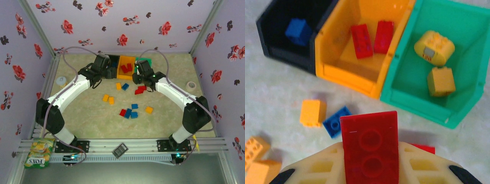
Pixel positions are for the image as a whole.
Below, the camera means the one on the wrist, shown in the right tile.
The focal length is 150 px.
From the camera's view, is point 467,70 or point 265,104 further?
point 265,104

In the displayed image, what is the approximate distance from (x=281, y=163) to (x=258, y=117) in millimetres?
101

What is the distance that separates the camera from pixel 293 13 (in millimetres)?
306

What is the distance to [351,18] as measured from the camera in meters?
0.289

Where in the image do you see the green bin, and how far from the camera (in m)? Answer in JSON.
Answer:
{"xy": [415, 103], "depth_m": 0.224}

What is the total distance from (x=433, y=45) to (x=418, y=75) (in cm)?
5.8

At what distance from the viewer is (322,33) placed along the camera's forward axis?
0.234 metres

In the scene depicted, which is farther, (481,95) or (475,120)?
(475,120)

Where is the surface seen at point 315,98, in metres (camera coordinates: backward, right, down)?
(-0.286, -0.102, 0.012)

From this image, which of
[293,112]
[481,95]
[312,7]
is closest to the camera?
[481,95]

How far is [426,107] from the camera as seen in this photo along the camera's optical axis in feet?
0.726

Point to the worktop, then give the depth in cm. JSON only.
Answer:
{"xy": [279, 88], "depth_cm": 29.9}

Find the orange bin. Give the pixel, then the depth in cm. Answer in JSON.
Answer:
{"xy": [346, 76], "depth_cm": 24.6}

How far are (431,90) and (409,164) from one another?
0.704 ft

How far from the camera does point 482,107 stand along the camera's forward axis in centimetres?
25.3

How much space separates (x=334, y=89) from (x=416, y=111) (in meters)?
0.155

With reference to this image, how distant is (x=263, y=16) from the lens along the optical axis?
0.255 meters

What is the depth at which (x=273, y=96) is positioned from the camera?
0.295 metres

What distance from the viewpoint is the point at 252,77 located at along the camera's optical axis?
1.026 feet

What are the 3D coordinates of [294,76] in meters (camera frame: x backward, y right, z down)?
(-0.304, -0.152, -0.032)

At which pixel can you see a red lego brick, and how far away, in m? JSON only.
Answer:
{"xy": [369, 140], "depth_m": 0.067}
